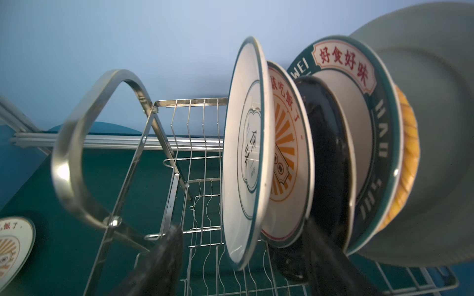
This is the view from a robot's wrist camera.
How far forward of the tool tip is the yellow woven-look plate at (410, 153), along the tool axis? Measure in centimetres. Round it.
3 cm more.

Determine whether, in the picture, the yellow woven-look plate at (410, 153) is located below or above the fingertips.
In the picture, the yellow woven-look plate at (410, 153) is above the fingertips.

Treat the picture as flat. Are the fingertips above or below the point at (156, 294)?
The fingertips appear above the point at (156, 294) in the picture.

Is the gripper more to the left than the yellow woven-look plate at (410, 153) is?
Yes.

